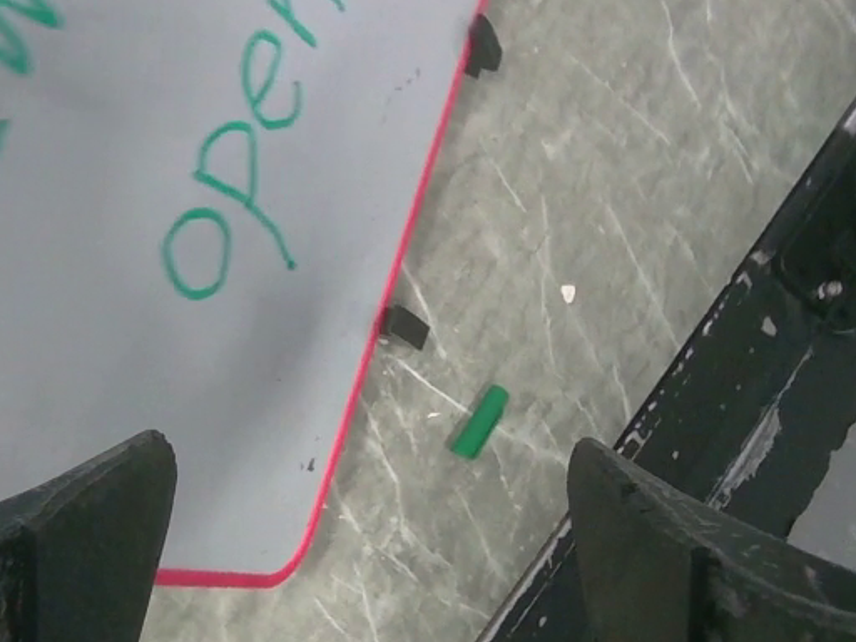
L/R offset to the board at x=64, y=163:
Left: 7.6 cm
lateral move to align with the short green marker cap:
Right: 4.2 cm
